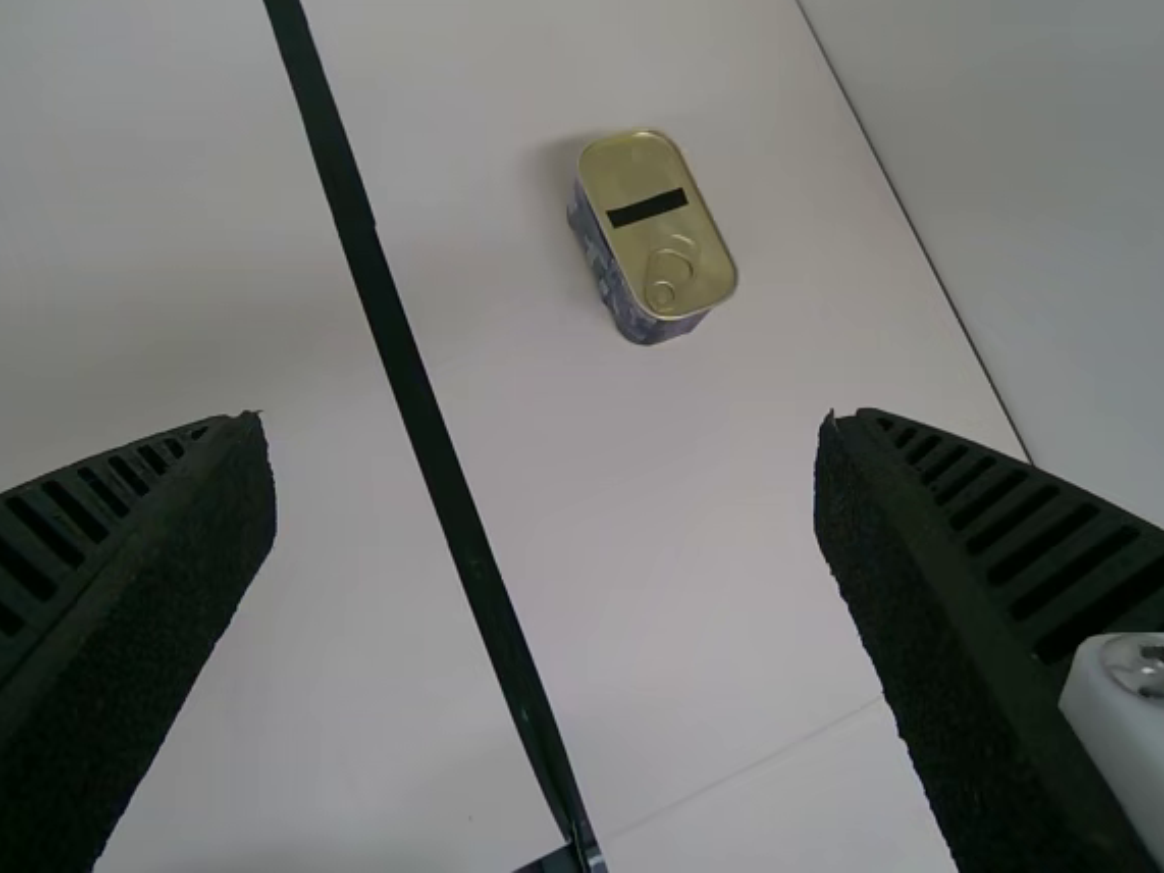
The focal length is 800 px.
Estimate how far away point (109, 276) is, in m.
0.375
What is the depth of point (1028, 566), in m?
0.080
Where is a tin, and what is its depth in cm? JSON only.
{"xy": [651, 231], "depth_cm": 39.2}
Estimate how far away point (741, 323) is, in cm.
43.9
